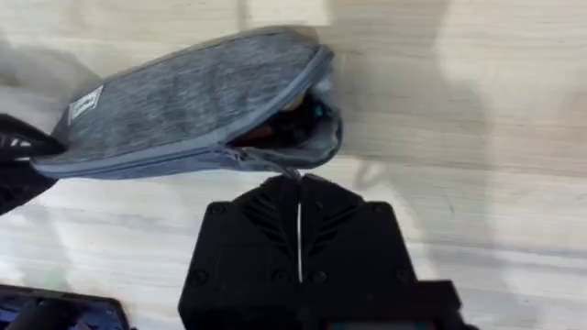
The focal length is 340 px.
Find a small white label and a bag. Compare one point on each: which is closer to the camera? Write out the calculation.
Small white label: at (86, 104), depth ≈ 25.0 cm
Bag: at (225, 106), depth ≈ 21.2 cm
Depths: 21.2 < 25.0
Closer: bag
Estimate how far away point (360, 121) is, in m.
0.277
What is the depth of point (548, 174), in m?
0.280
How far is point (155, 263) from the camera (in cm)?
40.0
